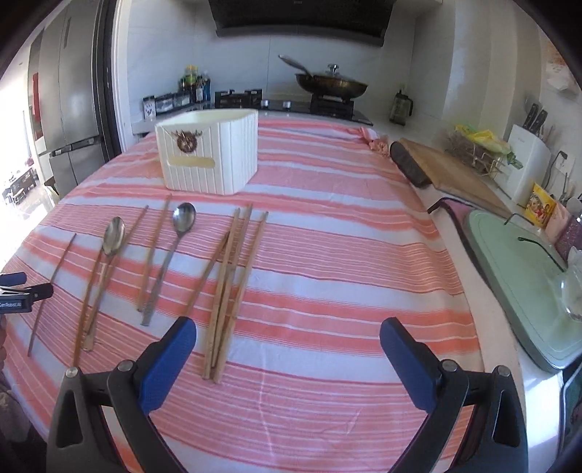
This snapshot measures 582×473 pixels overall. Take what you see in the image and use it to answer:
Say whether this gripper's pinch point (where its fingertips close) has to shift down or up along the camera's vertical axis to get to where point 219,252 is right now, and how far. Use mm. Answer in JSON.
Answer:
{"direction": "up", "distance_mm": 36}

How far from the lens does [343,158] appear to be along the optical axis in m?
0.51

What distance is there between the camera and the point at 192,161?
1.034 ft

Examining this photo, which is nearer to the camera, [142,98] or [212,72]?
[142,98]

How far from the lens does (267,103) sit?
0.73 m

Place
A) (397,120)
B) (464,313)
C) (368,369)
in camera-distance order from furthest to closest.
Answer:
(397,120) > (464,313) > (368,369)

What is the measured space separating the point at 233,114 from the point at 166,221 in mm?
239

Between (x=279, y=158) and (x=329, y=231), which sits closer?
(x=329, y=231)

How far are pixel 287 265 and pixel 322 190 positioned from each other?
0.18 metres

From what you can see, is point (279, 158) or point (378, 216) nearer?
point (378, 216)

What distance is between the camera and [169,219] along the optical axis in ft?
0.98

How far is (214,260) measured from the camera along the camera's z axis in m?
0.25

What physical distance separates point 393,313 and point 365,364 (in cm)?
6.6

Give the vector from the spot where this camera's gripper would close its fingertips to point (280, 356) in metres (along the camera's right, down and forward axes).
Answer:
(-0.007, 0.052, 0.046)

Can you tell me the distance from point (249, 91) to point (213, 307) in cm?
99.9

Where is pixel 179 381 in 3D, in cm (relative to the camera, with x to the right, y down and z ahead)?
(-8.8, 10.7, 14.5)

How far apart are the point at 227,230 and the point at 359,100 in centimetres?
117.7

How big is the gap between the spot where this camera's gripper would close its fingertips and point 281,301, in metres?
0.09

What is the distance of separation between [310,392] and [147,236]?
0.910 ft

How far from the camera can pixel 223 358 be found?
165 mm

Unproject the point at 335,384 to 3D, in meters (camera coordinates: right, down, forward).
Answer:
(0.040, 0.109, 0.157)

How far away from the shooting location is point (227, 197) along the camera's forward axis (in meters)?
0.35

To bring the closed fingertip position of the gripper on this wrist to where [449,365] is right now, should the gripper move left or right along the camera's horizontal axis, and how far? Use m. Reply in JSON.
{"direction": "right", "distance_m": 0.063}

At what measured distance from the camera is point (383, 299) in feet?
0.73

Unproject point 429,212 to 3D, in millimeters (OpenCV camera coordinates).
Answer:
(238, -65, 315)

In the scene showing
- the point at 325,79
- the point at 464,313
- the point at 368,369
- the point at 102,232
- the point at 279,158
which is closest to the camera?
the point at 368,369

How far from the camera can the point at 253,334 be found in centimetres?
18.8
